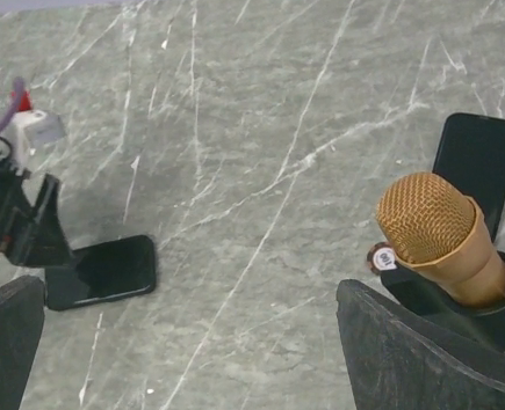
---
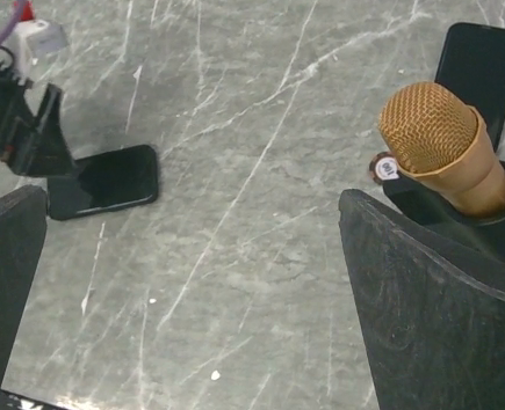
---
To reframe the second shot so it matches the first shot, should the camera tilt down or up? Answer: Up.
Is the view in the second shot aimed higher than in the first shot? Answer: No.
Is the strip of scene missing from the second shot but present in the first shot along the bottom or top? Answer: Top.
